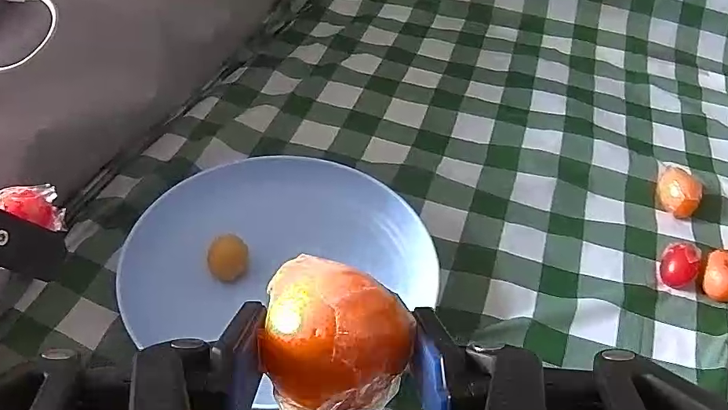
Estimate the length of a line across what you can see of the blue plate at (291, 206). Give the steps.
Real size ≈ 19.6 cm
Edges: (118, 267), (420, 219)
Size in pixels = √((420 − 118)² + (267 − 219)²) = 306 px
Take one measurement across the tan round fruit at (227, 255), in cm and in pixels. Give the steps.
Real size ≈ 3.0 cm
Edges: (227, 234), (227, 282)
Size in pixels = 282 − 234 = 48 px
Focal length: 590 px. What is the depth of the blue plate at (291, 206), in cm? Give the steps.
Distance = focal length × real size ÷ size in pixels = 590 × 19.6 ÷ 306 = 37.8 cm
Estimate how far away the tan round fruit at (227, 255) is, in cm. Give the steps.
Distance = focal length × real size ÷ size in pixels = 590 × 3.0 ÷ 48 = 36.9 cm
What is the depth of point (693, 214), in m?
0.41
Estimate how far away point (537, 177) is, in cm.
44.7
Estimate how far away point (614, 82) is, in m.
0.54
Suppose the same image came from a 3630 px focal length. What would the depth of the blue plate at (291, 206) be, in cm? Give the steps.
Distance = focal length × real size ÷ size in pixels = 3630 × 19.6 ÷ 306 = 232.5 cm
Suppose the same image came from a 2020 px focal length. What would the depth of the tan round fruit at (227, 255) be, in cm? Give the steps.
Distance = focal length × real size ÷ size in pixels = 2020 × 3.0 ÷ 48 = 126.2 cm
